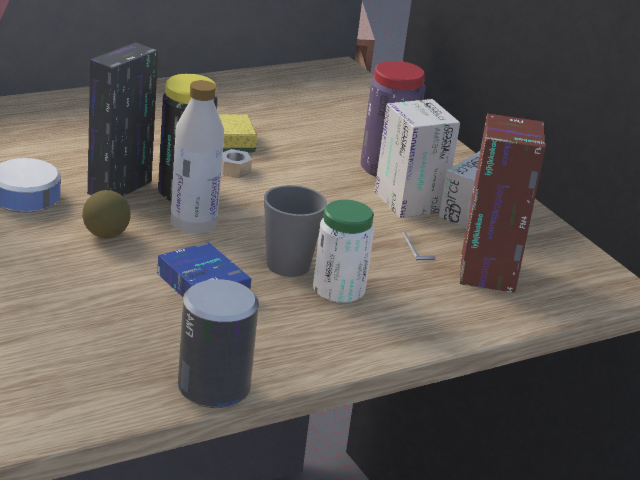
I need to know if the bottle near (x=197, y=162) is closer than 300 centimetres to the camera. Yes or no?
yes

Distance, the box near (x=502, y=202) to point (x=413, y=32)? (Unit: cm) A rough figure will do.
75 centimetres

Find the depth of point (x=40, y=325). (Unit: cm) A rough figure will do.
145 centimetres

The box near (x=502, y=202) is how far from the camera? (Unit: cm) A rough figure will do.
156 centimetres

